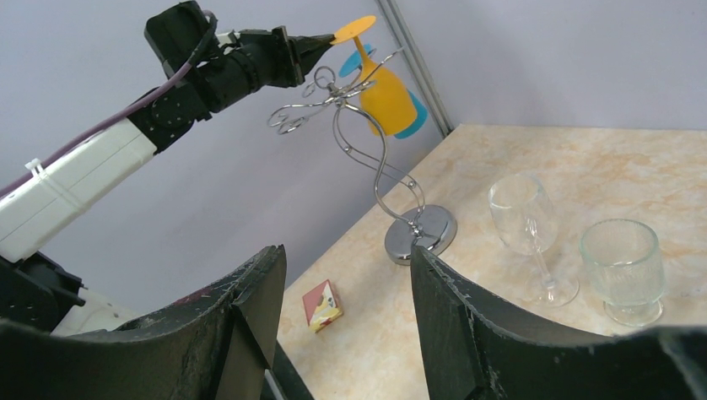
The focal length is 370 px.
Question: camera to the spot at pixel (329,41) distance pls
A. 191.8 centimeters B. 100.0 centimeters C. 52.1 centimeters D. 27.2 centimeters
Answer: C

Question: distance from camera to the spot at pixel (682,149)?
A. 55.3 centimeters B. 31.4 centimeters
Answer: A

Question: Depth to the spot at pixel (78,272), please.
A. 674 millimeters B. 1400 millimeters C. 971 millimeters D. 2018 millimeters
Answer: A

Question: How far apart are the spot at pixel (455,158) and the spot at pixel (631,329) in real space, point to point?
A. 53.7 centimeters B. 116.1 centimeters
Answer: A

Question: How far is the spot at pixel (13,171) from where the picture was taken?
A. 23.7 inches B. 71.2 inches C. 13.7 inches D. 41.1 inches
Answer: A

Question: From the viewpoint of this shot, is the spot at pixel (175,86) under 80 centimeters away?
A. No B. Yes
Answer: B

